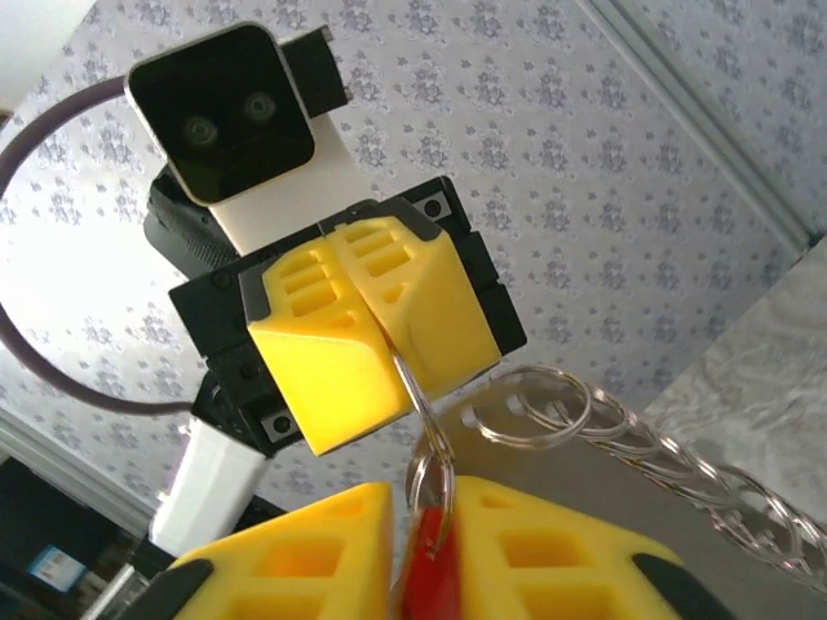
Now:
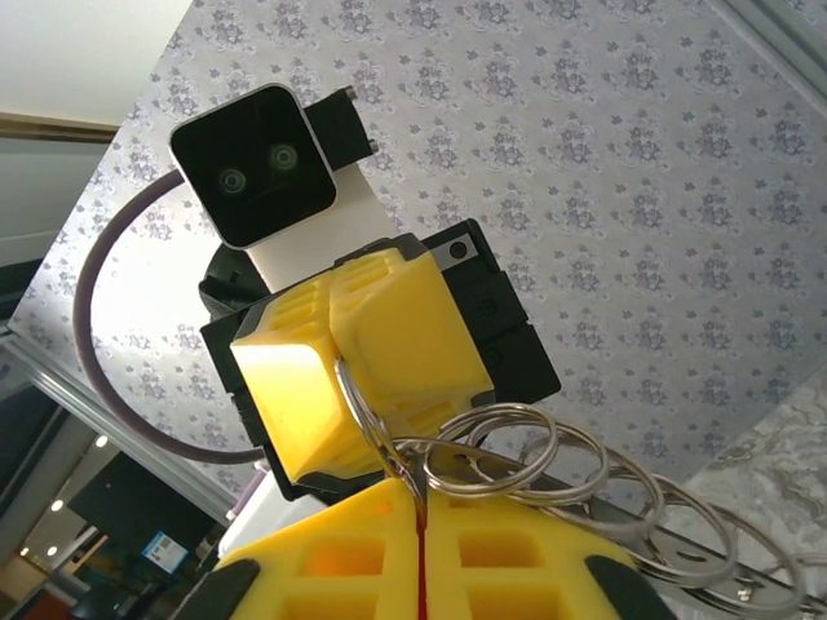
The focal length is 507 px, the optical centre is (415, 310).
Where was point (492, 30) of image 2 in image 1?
[422, 40]
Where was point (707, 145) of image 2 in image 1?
[606, 160]
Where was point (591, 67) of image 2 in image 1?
[509, 83]
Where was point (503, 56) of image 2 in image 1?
[431, 65]
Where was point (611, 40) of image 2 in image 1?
[527, 60]
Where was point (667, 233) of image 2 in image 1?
[573, 236]
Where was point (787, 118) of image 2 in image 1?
[669, 142]
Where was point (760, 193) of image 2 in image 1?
[648, 204]
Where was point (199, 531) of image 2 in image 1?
[100, 541]
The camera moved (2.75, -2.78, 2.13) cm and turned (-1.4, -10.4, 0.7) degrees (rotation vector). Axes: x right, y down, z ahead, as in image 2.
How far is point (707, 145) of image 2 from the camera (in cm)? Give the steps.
Same point in image 1: (606, 160)
Lens distortion: small
With the camera's turn undone = (606, 160) rotated by (1.4, 10.4, -0.7) degrees = (720, 129)
Parallax in y = 129 - 145 = -16 px
Pixels from centre = 129 - 310 = -181 px
Depth = (focal length * move down - pixels from centre * move ahead) / parallax = (507 * (-2.78) - (-181) * 2.13) / (-16) = (-1409.46 - (-385.53)) / (-16) = -1023.93 / (-16) = 64.0 cm
